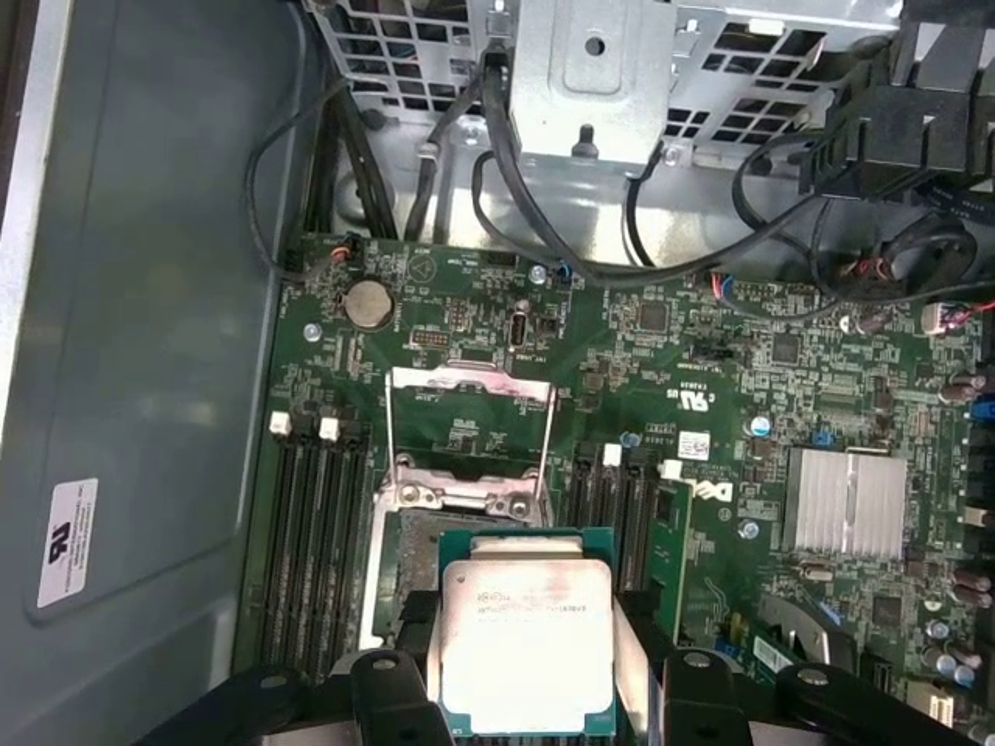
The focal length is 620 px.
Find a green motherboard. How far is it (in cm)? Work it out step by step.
Position in the image: (689, 404)
Endpoints: (261, 457), (963, 478)
Size in pixels = √((963 − 261)² + (478 − 457)²) = 702 px
Physical size ≈ 29.9 cm
Depth = focal length × physical size ÷ size in pixels = 620 × 29.9 ÷ 702 = 26.4 cm
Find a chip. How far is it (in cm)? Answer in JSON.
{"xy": [785, 350], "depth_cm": 26.4}
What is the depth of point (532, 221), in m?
0.219
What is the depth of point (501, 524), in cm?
25.7
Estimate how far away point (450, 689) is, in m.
0.151
